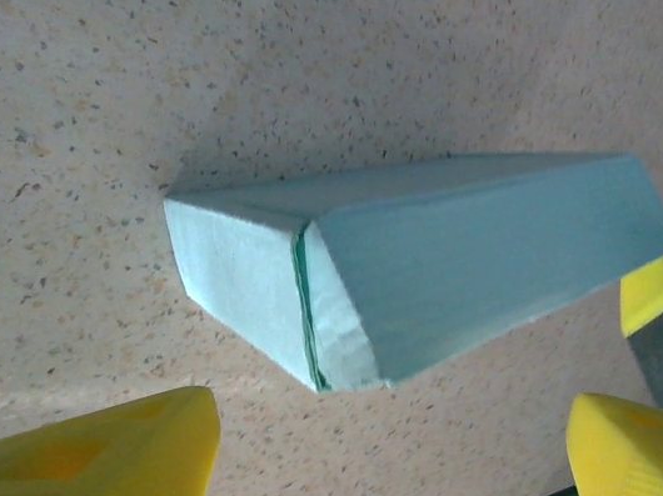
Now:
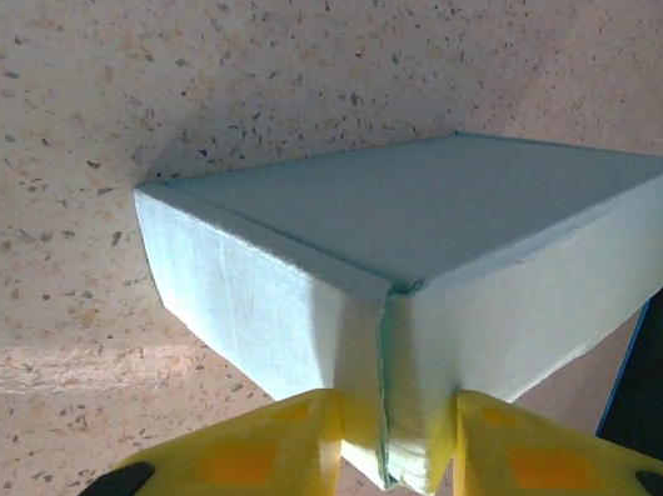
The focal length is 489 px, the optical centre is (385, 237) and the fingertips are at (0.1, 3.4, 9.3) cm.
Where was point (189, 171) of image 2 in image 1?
[225, 168]
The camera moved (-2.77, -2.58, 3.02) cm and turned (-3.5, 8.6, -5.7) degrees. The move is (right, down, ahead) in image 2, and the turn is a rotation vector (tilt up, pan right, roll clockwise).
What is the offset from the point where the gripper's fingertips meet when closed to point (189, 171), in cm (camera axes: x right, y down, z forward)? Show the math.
Same point in image 1: (225, 168)
Lens distortion: small
Corrected for the turn = (225, 168) rotated by (3.5, -8.6, 5.7) degrees = (146, 111)
Parallax in y = 111 - 171 = -60 px
Pixels from centre = 111 - 237 = -126 px
Depth = (focal length * move down - pixels from centre * move ahead) / parallax = (489 * (-2.58) - (-126) * 3.02) / (-60) = (-1261.62 - (-380.52)) / (-60) = -881.1 / (-60) = 14.7 cm
Right of the camera = (x - centre x) * depth / focal length = (189 - 385) * 14.7 / 489 = -5.9 cm
Down from the camera = (y - centre y) * depth / focal length = (171 - 237) * 14.7 / 489 = -2.0 cm
Offset = (right, down, depth) - fingertips = (-5.9, -2.0, 14.7) - (0.1, 3.4, 9.3) = (-6.0, -5.4, 5.4) cm
Would the fingertips close on that exact spot? no
